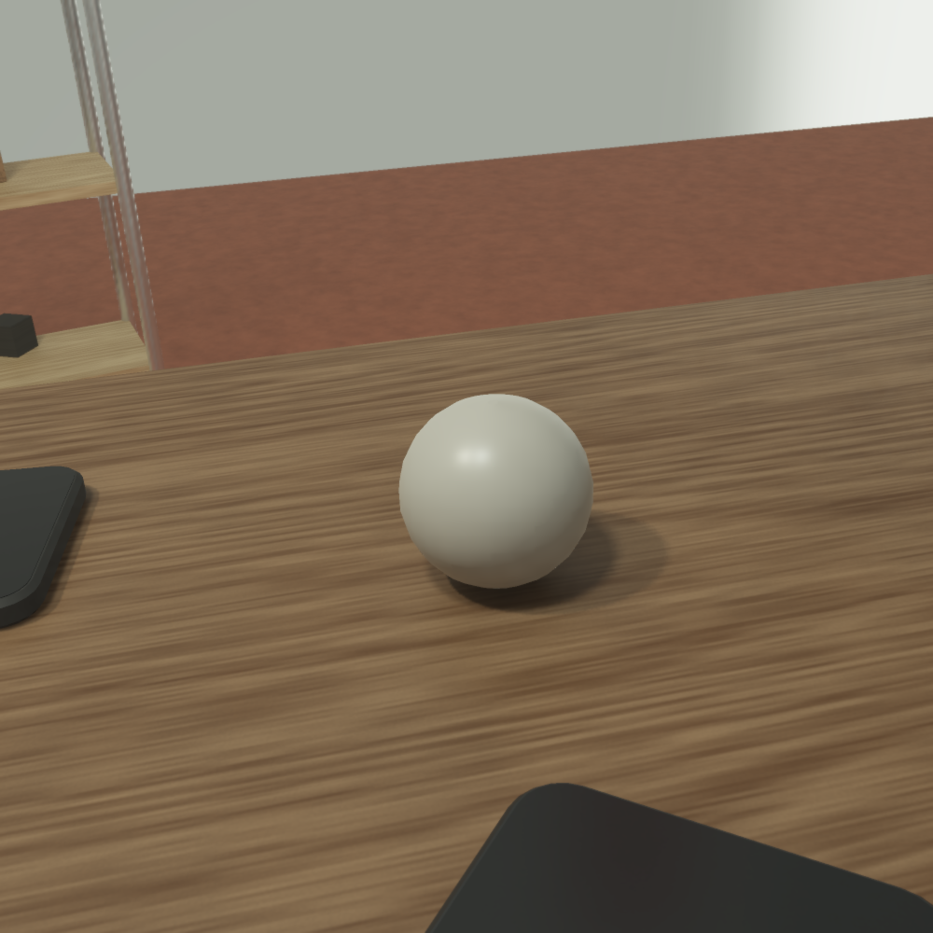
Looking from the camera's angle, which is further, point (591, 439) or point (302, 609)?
point (591, 439)

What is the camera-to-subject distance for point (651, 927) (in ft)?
0.606

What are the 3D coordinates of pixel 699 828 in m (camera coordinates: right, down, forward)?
(0.041, 0.063, 0.203)

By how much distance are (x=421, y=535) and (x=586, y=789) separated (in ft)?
0.261

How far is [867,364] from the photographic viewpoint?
0.401 m

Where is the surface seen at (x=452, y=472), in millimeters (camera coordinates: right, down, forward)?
(-3, 1, 262)

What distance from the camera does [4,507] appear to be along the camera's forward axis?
31.9cm

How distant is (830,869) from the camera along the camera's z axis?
194 mm

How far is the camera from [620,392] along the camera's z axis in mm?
389

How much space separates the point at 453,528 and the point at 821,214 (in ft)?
12.716

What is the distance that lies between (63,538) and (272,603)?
6.6 centimetres

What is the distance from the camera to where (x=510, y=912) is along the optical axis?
7.43 inches

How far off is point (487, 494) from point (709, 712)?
0.067 m

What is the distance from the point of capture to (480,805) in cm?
22.2

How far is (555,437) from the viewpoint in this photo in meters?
0.268

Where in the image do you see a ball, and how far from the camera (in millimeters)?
(495, 491), 259 millimeters

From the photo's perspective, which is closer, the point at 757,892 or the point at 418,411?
the point at 757,892

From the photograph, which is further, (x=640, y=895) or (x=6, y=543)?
(x=6, y=543)
